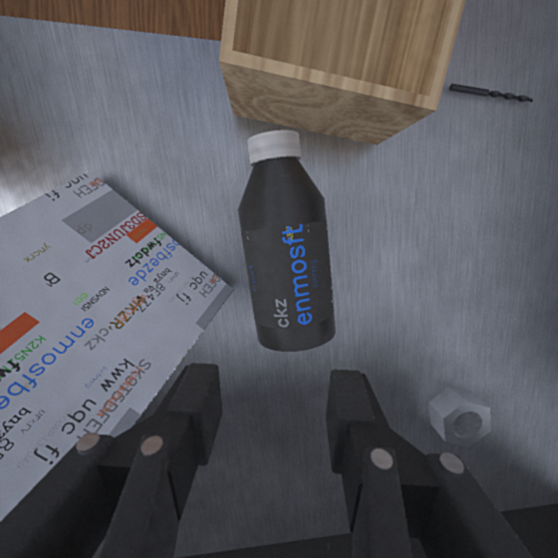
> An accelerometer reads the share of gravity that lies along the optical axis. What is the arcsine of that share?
76°
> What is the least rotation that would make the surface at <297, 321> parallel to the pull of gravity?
89°
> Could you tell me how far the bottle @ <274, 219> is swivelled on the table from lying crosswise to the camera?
83°
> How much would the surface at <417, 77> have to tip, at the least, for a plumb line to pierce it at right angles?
90°
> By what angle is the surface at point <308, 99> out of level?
90°
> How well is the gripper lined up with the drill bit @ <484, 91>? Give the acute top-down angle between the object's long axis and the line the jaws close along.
5°
